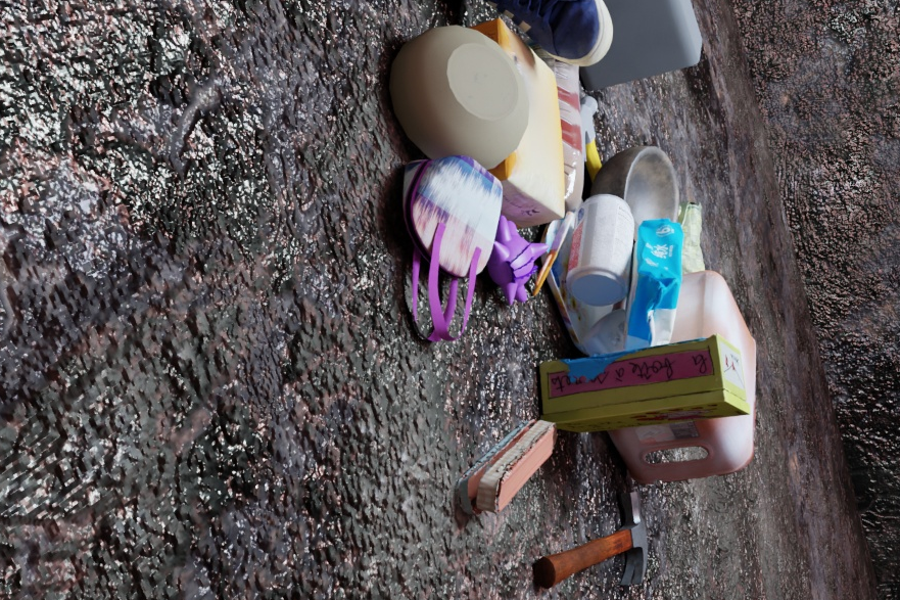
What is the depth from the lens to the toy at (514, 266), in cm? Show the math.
Opposite edges: (503, 215), (509, 305)
Real size across the view ≈ 9.8 cm
Size in the image = √((509 − 503)² + (305 − 215)²) = 90 px
Focal length ≈ 940 px
Depth = focal length × real size ÷ size in the image = 940 × 9.8 ÷ 90 = 102.4 cm
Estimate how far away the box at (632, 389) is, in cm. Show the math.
Opposite edges: (540, 398), (744, 374)
Real size across the view ≈ 23.8 cm
Size in the image = √((744 − 540)² + (398 − 374)²) = 205 px
Depth = focal length × real size ÷ size in the image = 940 × 23.8 ÷ 205 = 109.1 cm
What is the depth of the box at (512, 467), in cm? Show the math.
Opposite edges: (463, 510), (554, 423)
Real size across the view ≈ 12.7 cm
Size in the image = √((554 − 463)² + (510 − 423)²) = 126 px
Depth = focal length × real size ÷ size in the image = 940 × 12.7 ÷ 126 = 94.7 cm
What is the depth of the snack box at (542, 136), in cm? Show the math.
Opposite edges: (501, 19), (526, 227)
Real size across the view ≈ 23.7 cm
Size in the image = √((526 − 501)² + (227 − 19)²) = 209 px
Depth = focal length × real size ÷ size in the image = 940 × 23.7 ÷ 209 = 106.6 cm
